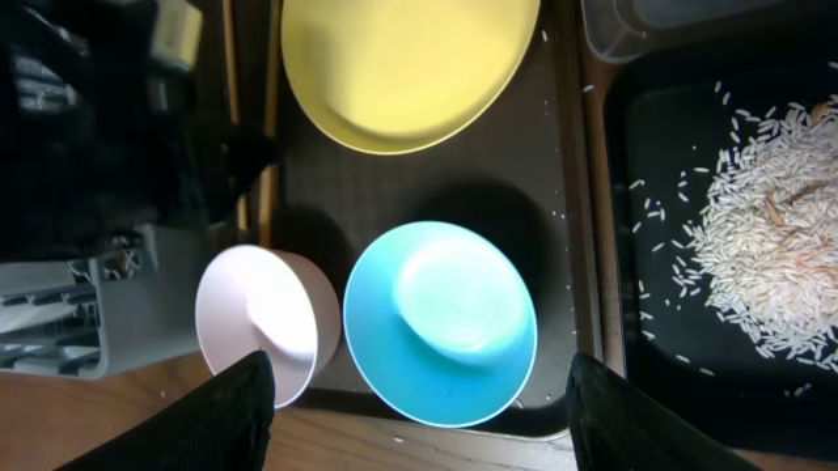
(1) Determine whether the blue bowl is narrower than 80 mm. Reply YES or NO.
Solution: NO
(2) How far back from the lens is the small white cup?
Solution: Estimated at 350 mm.
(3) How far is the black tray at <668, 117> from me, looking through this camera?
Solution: It's 229 mm away.
